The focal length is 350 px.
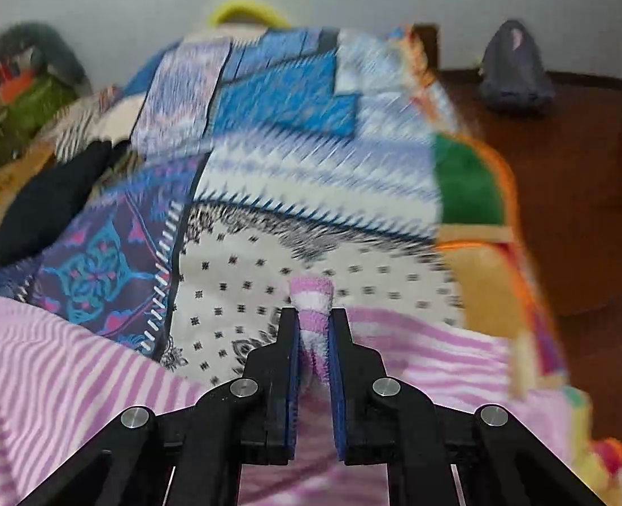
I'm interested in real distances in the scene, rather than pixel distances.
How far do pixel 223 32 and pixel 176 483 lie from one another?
0.897 meters

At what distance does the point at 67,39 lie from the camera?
1.225 meters

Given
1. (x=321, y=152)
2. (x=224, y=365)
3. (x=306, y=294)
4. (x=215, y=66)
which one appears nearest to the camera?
(x=306, y=294)

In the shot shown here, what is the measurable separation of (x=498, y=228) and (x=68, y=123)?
1237mm

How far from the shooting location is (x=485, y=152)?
1.272 feet

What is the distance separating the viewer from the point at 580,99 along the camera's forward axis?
1.266 m

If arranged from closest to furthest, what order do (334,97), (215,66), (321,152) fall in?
(321,152), (334,97), (215,66)

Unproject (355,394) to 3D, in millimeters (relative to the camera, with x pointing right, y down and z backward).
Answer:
(11, 35, -81)

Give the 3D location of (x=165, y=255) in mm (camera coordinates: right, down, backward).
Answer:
(-133, 3, -300)

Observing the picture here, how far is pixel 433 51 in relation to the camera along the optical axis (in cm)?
81.9

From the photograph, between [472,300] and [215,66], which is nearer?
[472,300]

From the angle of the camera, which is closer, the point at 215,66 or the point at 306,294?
the point at 306,294

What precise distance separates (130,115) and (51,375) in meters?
0.577

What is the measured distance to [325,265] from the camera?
284 mm

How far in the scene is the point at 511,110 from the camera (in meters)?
1.236

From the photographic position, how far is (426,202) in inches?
13.30

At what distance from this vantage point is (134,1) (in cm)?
114.4

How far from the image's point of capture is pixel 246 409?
0.075 m

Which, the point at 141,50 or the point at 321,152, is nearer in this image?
the point at 321,152

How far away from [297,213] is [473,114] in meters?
1.321

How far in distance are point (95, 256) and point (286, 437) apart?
13.45 inches

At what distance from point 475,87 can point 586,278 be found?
1.084 meters

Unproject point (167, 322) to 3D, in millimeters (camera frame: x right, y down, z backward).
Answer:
(-120, 59, -272)
